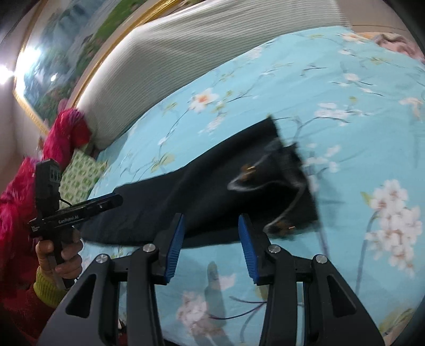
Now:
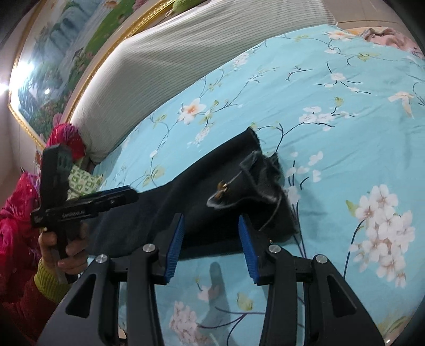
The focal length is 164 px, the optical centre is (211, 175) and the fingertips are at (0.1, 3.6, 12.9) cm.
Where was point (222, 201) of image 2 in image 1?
[247, 184]
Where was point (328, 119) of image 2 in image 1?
[343, 115]
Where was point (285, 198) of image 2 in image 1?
[308, 184]
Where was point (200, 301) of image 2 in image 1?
[214, 290]
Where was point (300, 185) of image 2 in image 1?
[317, 175]
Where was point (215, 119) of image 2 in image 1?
[228, 109]
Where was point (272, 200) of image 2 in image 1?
[296, 185]
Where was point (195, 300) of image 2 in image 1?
[208, 289]
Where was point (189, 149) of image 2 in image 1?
[201, 137]
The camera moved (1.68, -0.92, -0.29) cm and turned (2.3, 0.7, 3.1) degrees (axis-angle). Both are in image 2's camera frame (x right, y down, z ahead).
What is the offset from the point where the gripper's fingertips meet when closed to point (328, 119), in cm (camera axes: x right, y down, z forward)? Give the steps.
Same point in image 1: (343, 115)
Lens distortion: too large to triangulate
Estimated depth: about 14.4 cm
Right of the camera: about 13.5 cm
Down from the camera: about -6.4 cm
Offset = (right, down, depth) - fingertips = (13.5, -6.4, 14.4) - (0.1, 3.6, 12.9) = (13.4, -10.0, 1.5) cm
Between the fingers? no
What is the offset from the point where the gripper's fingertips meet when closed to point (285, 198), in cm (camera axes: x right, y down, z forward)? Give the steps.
Same point in image 1: (308, 184)
Lens distortion: too large to triangulate
Estimated depth: about 11.6 cm
Right of the camera: about 5.7 cm
Down from the camera: about 1.7 cm
Offset = (right, down, depth) - fingertips = (5.7, 1.7, 11.6) - (0.1, 3.6, 12.9) = (5.6, -1.9, -1.3) cm
Between the fingers? no
